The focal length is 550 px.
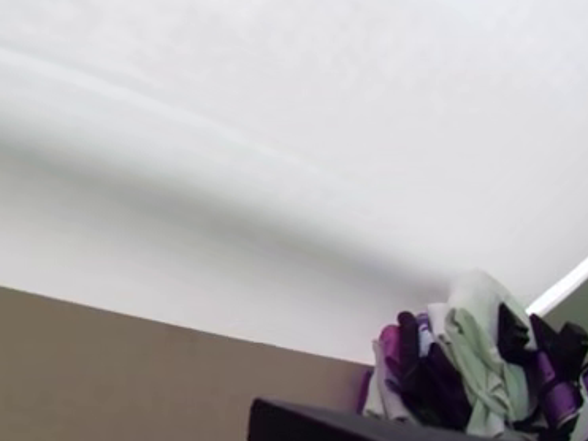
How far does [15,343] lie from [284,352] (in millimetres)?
386

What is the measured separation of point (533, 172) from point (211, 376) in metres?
0.59

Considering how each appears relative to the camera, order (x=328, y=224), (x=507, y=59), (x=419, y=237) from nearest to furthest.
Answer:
(x=507, y=59), (x=328, y=224), (x=419, y=237)

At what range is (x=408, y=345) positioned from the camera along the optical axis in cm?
73.6

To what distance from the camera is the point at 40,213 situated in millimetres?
548

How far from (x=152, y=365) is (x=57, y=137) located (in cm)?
27.1

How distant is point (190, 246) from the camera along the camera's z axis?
671mm

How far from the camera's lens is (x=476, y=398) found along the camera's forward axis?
64.8cm

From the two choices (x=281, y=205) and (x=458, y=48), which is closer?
(x=458, y=48)

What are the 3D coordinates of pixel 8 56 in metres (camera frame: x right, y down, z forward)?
(-0.237, -0.151, 0.416)

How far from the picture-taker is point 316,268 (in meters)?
0.79

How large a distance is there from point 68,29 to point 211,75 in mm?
144

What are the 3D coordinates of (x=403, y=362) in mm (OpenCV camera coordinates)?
(156, 181, 714)

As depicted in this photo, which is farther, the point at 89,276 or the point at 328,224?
the point at 328,224

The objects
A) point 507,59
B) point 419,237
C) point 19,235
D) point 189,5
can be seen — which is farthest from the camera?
point 419,237

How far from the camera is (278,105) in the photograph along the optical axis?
0.57 metres

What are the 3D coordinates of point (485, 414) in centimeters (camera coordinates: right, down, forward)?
(26.5, 23.1, 64.9)

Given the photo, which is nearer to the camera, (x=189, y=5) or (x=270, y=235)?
(x=189, y=5)

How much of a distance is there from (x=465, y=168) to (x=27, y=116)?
57.2 centimetres

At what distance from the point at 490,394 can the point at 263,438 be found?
62.9 cm

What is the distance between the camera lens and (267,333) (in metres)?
0.85

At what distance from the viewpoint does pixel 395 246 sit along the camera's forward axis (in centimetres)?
82.4

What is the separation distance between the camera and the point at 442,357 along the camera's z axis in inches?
26.91
